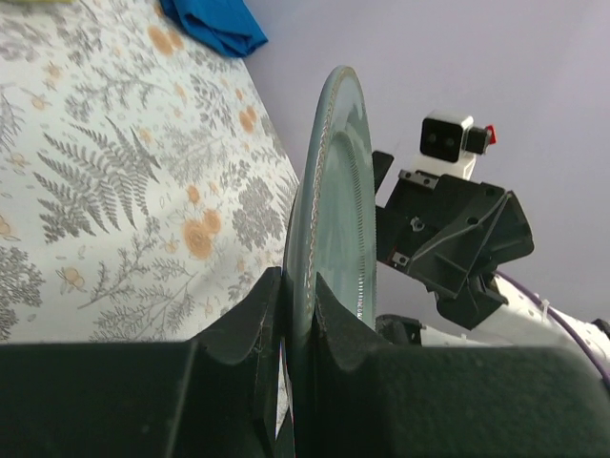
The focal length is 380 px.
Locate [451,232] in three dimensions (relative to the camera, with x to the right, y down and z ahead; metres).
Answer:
(0.121, 0.000, 0.293)

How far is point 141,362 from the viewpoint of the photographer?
0.033m

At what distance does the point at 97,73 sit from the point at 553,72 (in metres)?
0.676

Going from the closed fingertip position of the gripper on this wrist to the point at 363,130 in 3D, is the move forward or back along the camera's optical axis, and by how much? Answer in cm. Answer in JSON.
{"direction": "forward", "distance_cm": 7.5}

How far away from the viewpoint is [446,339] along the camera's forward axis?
53.6 cm

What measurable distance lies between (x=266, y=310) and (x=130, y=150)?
32.3 centimetres

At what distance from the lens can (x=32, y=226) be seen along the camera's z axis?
0.257 metres

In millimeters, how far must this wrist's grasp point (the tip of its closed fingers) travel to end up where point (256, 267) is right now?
358

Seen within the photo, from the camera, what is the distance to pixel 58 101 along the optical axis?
308mm

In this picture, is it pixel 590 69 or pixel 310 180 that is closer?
pixel 310 180

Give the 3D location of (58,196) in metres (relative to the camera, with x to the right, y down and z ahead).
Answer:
(-0.182, -0.028, 0.281)

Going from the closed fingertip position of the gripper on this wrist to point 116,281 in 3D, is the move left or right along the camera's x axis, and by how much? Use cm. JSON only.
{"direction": "left", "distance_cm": 14.5}

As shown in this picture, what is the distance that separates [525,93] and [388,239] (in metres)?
0.476

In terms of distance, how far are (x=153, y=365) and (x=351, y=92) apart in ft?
0.580

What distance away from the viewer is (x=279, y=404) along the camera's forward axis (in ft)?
1.459

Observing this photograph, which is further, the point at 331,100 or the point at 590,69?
the point at 590,69

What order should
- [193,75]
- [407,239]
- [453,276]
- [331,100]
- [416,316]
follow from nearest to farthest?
[331,100], [453,276], [407,239], [193,75], [416,316]

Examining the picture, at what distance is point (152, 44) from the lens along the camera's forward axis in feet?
1.485

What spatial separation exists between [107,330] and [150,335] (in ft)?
0.132

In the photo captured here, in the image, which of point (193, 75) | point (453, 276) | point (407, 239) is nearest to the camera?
point (453, 276)

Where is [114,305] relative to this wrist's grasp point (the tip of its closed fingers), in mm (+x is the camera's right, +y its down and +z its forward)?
(-143, 40, 145)

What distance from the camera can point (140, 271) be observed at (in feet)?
1.074

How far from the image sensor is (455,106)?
2.187 feet

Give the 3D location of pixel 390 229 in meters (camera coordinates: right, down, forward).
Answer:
(0.089, -0.003, 0.358)

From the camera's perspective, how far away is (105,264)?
0.298 metres

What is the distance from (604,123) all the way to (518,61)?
0.176m

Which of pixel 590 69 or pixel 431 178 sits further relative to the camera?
pixel 590 69
